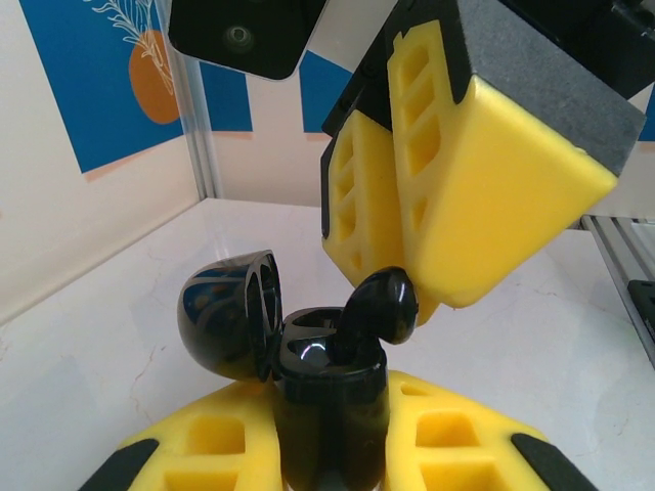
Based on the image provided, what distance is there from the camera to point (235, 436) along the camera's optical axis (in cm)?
6.8

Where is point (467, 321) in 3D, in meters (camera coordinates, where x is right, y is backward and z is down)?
(0.155, -0.447, 0.085)

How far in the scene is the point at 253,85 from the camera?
0.763 meters

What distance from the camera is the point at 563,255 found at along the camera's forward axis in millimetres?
559

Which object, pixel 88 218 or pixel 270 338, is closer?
pixel 270 338

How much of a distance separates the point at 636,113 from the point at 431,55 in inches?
1.93

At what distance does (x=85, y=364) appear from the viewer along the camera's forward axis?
423mm

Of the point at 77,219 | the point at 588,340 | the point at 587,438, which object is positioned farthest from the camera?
the point at 77,219

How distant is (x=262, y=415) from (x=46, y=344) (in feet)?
1.662

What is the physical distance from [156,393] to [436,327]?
0.965ft

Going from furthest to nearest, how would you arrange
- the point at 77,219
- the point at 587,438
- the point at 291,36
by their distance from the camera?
the point at 77,219 → the point at 587,438 → the point at 291,36

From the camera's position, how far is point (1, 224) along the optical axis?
20.16 inches

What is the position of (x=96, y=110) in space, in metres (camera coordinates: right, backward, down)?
(-0.362, -0.624, -0.210)

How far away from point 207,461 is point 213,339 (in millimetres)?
18

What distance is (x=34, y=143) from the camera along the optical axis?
54.0 cm

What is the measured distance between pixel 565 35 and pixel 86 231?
2.260ft

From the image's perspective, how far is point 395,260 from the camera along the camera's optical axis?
0.097 m

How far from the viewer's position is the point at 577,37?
102mm

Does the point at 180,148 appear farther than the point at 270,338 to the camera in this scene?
Yes

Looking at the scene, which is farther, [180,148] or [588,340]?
[180,148]

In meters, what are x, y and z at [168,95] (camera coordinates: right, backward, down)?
(-0.306, -0.766, -0.286)

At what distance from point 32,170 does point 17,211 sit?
0.059 m

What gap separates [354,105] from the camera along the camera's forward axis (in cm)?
12.2
